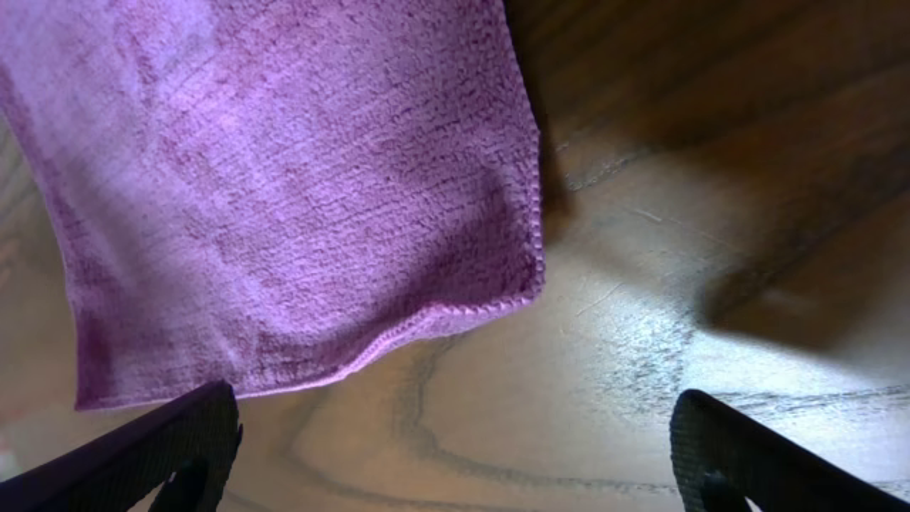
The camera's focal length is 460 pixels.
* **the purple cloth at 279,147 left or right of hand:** Left.
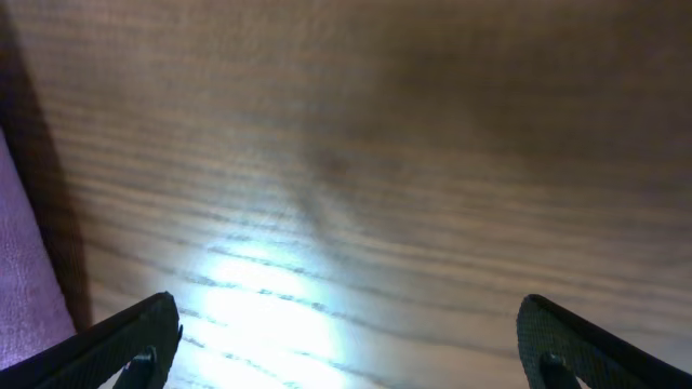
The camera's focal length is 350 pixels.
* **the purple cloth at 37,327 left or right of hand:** Left.
